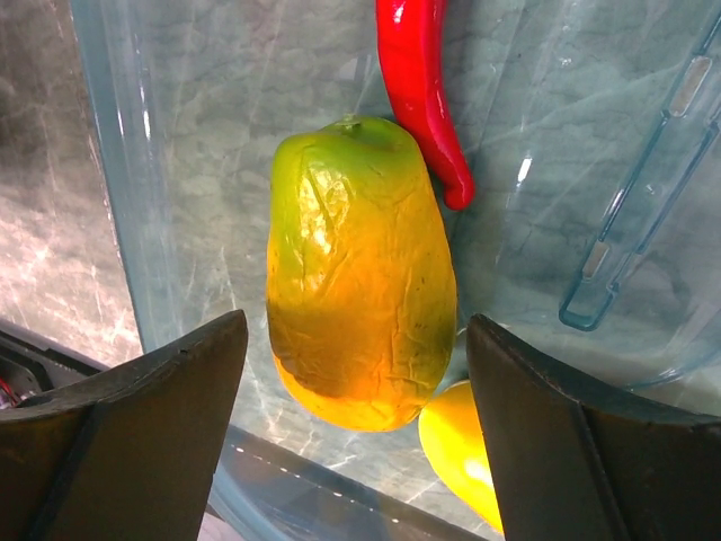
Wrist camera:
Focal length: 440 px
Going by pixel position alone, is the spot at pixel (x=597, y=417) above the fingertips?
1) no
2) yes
1
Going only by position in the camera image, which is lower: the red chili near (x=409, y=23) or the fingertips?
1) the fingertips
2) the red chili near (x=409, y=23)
1
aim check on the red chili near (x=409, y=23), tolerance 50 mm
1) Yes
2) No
2
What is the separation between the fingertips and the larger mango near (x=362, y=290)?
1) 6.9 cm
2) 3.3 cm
2
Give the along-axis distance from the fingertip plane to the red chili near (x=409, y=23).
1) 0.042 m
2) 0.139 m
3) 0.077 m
1
